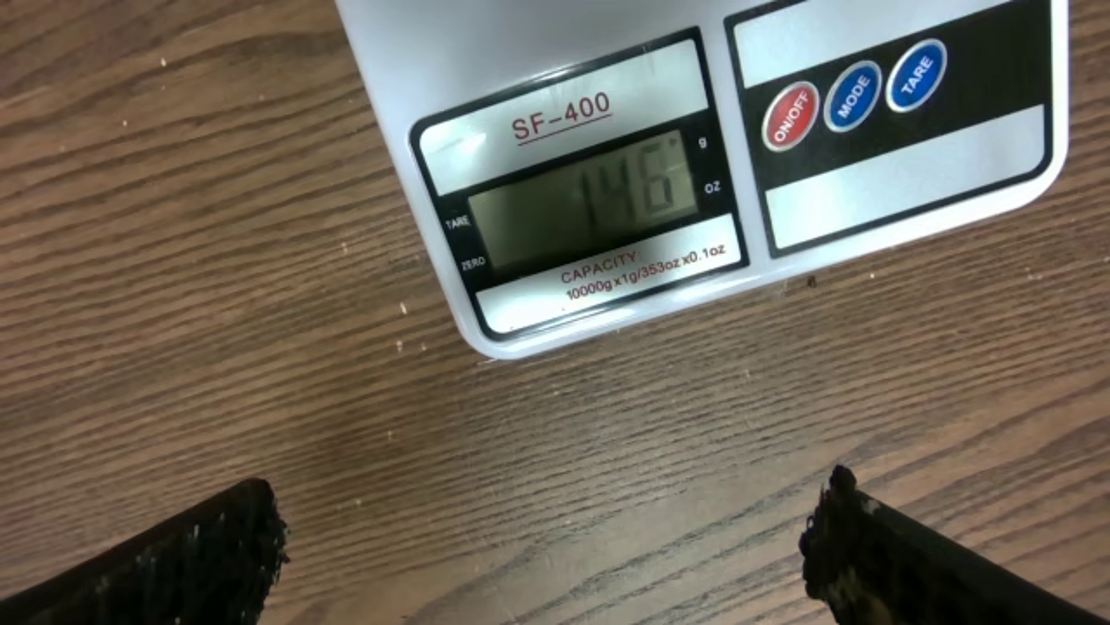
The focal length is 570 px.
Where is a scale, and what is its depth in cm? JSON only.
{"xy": [573, 51], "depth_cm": 12.3}
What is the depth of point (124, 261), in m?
0.156
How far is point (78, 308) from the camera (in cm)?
15.9
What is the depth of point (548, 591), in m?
0.175
